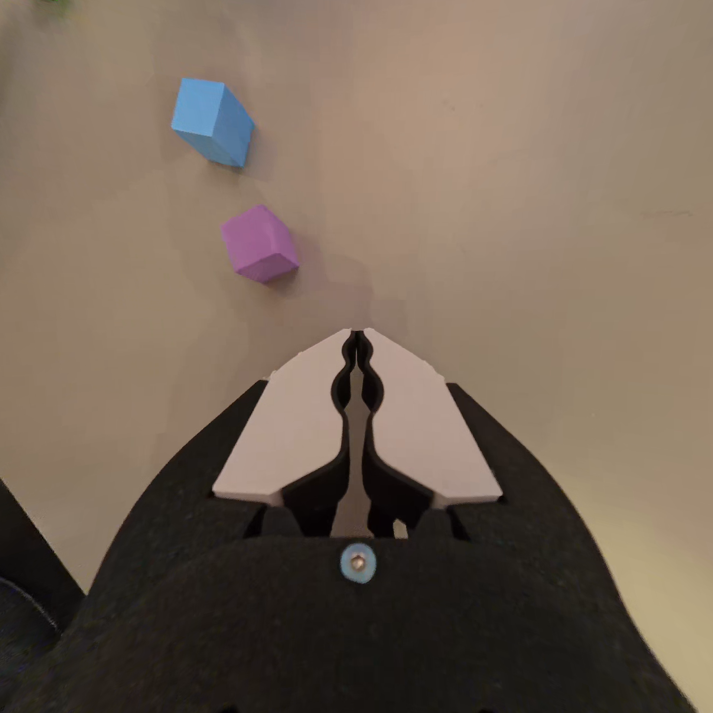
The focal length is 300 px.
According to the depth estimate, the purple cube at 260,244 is 5.5 inches from the camera.
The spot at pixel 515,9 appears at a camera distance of 5.3 inches.
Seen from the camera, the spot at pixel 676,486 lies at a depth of 5.0 inches.
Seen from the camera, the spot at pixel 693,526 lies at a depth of 5.0 inches.
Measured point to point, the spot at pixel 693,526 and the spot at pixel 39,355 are 15.0 inches apart.
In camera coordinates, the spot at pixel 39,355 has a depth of 8.3 inches.
